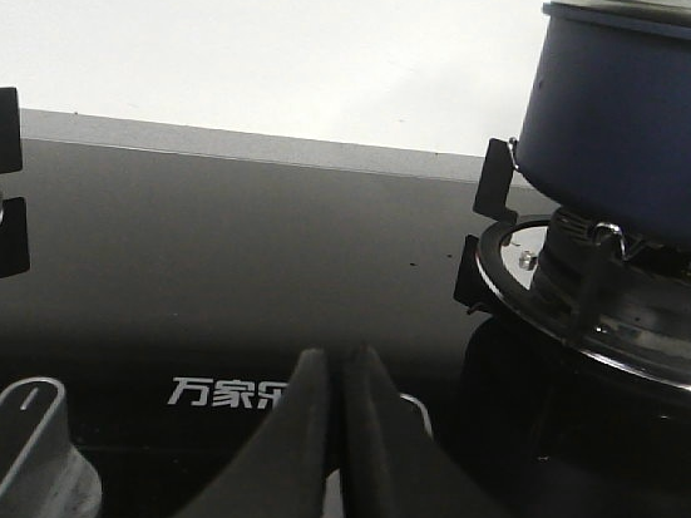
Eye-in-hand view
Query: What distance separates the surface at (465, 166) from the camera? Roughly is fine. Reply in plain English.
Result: The surface at (465, 166) has a depth from the camera of 0.54 meters.
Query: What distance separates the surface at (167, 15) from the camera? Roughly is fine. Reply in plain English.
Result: The surface at (167, 15) has a depth from the camera of 0.50 meters.
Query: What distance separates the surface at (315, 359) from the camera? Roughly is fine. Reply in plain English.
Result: The surface at (315, 359) has a depth from the camera of 0.10 meters.
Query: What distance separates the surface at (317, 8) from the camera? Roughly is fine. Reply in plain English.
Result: The surface at (317, 8) has a depth from the camera of 0.51 meters.
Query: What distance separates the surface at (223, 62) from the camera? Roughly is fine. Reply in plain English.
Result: The surface at (223, 62) has a depth from the camera of 0.52 meters.
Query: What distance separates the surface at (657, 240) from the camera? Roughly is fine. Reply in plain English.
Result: The surface at (657, 240) has a depth from the camera of 0.26 meters.
